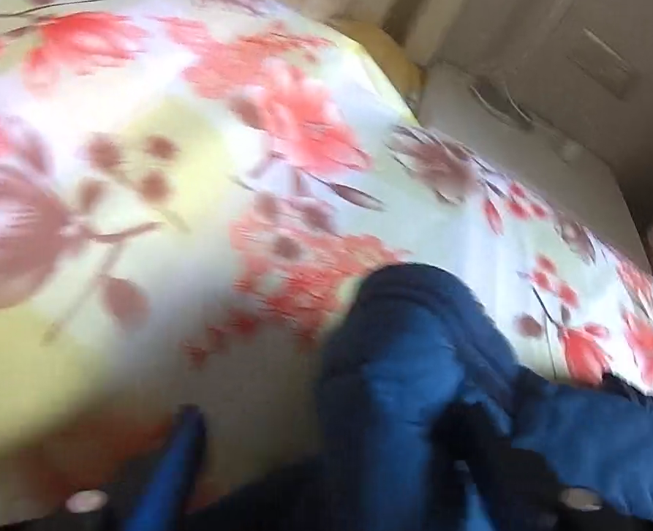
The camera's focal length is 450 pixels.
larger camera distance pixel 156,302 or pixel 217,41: Pixel 217,41
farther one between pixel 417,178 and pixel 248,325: Pixel 417,178
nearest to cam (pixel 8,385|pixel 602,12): Pixel 8,385
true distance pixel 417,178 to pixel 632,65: 874 mm
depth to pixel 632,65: 752 mm
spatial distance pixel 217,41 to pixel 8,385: 199 mm
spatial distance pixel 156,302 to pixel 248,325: 37 mm
